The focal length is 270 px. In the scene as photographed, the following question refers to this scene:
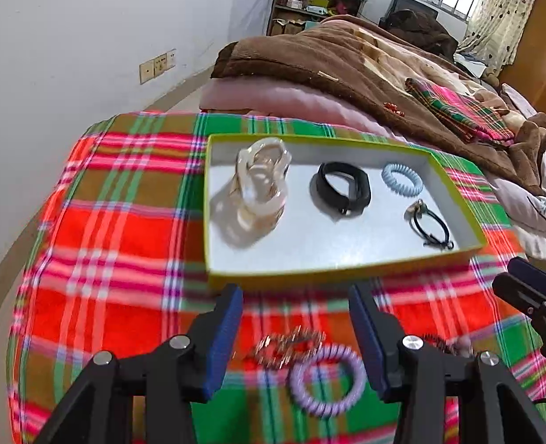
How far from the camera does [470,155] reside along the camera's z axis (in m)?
0.47

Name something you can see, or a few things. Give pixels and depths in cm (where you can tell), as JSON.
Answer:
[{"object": "brown blanket", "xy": [343, 61], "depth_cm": 52.8}, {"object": "bead", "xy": [431, 225], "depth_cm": 26.9}, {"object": "plaid cloth", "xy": [122, 234], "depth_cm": 20.4}, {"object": "pale blue coil tie", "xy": [405, 179]}, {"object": "tray", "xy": [219, 269]}, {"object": "lilac coil tie", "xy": [327, 380]}]

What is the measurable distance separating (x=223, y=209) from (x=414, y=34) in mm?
2293

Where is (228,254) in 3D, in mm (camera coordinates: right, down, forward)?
(-35, 26, 212)

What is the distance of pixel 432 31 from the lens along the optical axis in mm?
1531

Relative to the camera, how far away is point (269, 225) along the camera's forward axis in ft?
0.75

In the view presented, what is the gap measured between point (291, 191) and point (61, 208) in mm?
232

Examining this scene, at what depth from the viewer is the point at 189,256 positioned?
208mm

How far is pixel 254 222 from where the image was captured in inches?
8.58

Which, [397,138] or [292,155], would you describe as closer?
[292,155]

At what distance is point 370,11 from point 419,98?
1.97 metres

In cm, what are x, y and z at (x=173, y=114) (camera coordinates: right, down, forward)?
(-13.0, -13.7, 31.7)

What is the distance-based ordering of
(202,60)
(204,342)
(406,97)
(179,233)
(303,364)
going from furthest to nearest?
(202,60) → (406,97) → (179,233) → (303,364) → (204,342)

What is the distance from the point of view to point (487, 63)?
5.177ft

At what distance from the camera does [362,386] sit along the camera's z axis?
157 mm

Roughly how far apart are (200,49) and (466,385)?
1591 millimetres

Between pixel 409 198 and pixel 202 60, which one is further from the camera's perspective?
pixel 202 60

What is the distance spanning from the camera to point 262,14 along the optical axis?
5.503 ft
